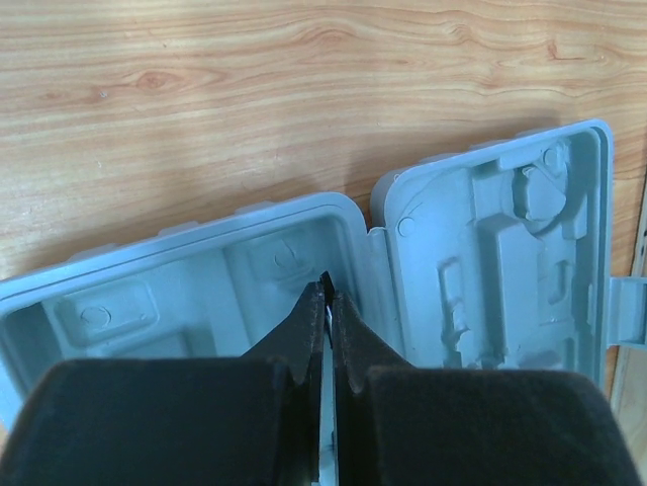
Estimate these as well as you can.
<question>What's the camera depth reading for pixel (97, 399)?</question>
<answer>~3.2 cm</answer>
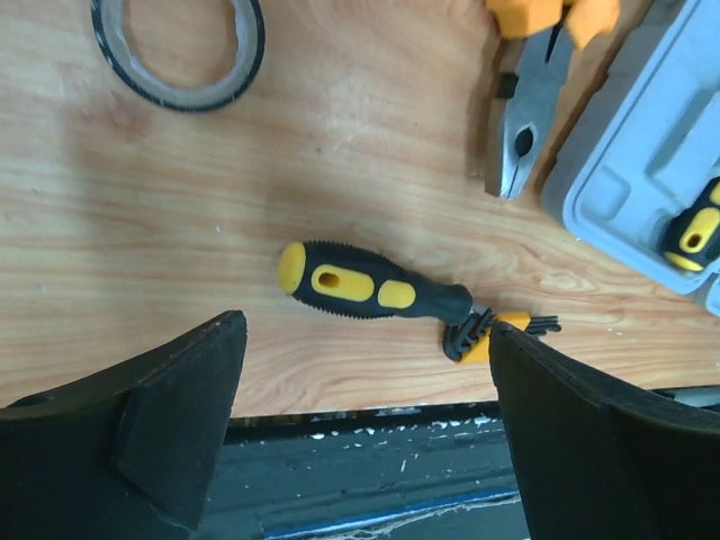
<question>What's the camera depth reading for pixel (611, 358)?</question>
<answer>~26.8 cm</answer>
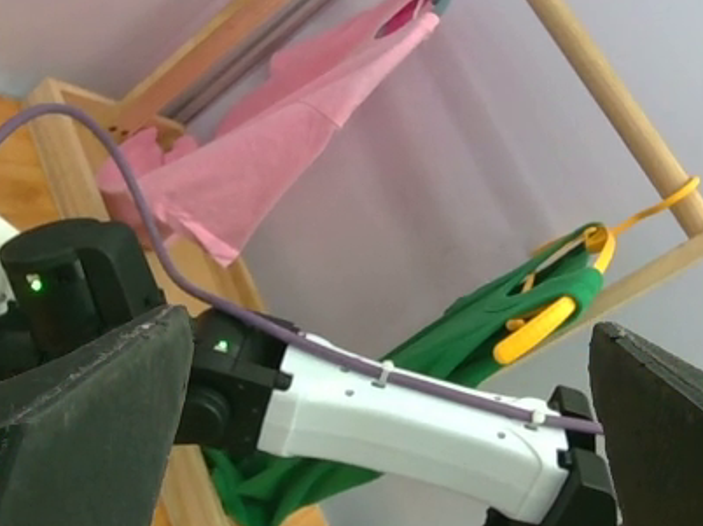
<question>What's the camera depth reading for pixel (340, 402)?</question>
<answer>~39.0 cm</answer>
